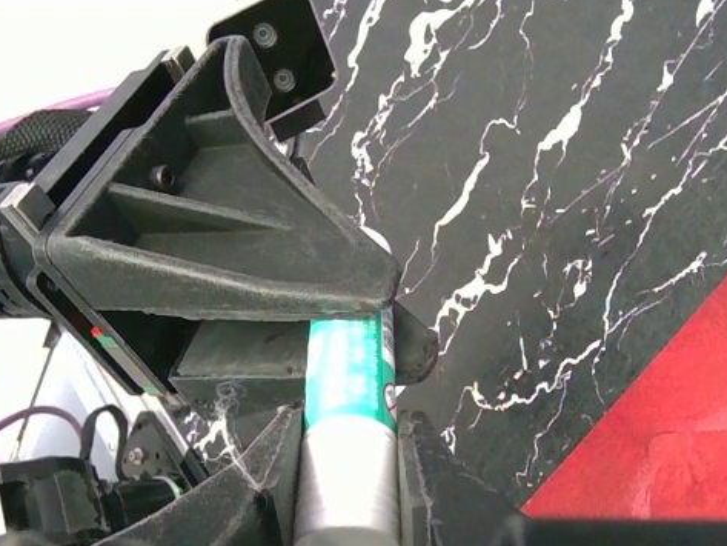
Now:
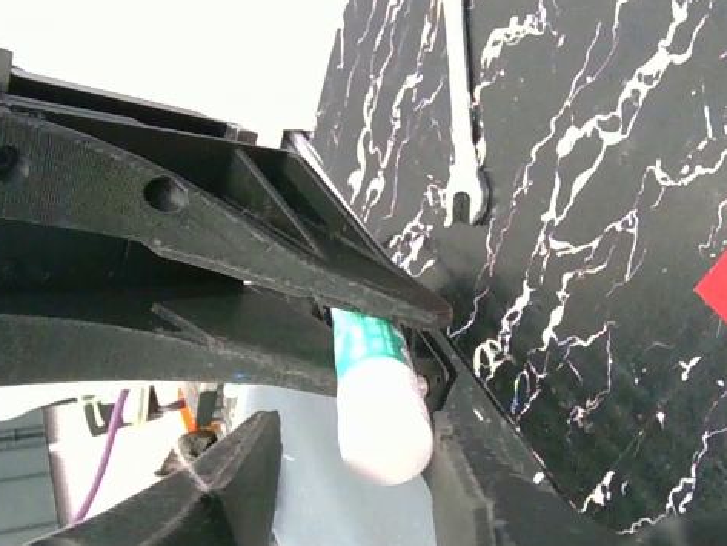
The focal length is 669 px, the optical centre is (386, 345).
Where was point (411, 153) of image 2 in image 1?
hidden
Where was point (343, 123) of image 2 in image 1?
hidden
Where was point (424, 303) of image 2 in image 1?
moved
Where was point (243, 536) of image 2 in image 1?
on the gripper
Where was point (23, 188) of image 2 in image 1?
moved
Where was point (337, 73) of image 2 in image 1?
hidden
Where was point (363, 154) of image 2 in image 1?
hidden
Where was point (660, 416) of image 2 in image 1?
out of view
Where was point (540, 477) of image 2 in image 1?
out of view
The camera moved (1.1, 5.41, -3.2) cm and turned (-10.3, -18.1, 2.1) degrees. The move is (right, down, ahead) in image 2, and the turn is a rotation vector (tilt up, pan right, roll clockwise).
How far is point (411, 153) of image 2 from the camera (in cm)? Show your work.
Match in image 1: hidden, so can't triangulate
Estimated depth ≈ 57.3 cm
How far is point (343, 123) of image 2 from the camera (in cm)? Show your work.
Match in image 1: hidden, so can't triangulate
Estimated depth ≈ 67.5 cm
